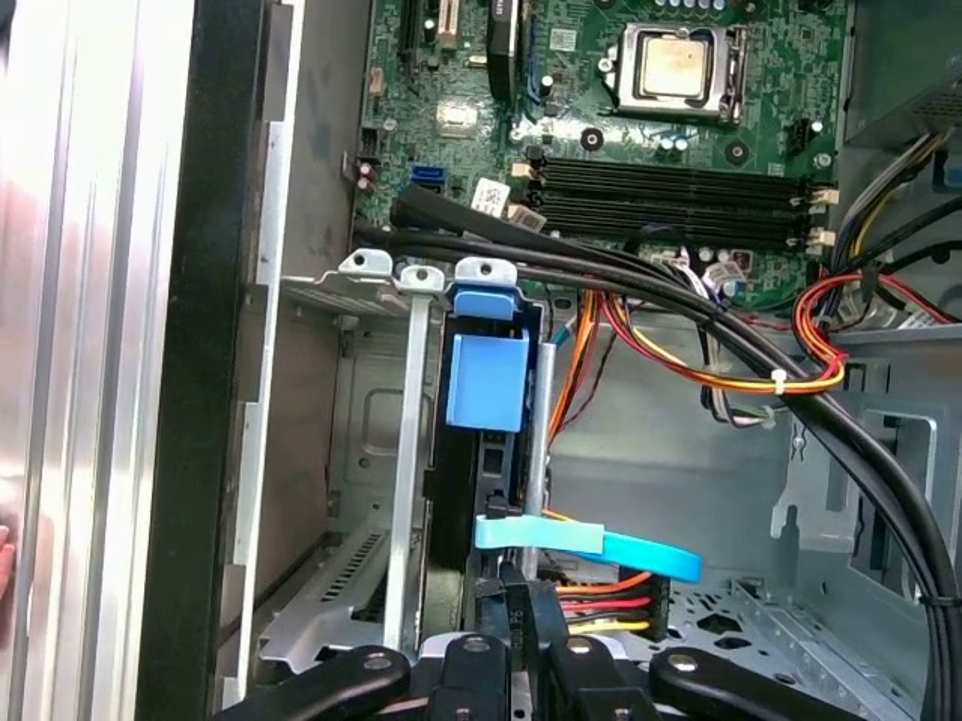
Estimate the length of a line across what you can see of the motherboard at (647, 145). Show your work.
Real size ≈ 24.5 cm
Edge pixels: (361, 129), (834, 156)
Size in pixels = √((834 - 361)² + (156 - 129)²) = 474 px
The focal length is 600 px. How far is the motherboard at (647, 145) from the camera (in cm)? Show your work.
Depth = focal length × real size / size in pixels = 600 × 24.5 / 474 = 31.0 cm
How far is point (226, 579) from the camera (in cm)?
15.9
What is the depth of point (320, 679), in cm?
9.9
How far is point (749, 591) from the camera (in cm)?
31.5
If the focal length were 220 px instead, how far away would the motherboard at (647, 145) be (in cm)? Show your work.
Depth = focal length × real size / size in pixels = 220 × 24.5 / 474 = 11.4 cm
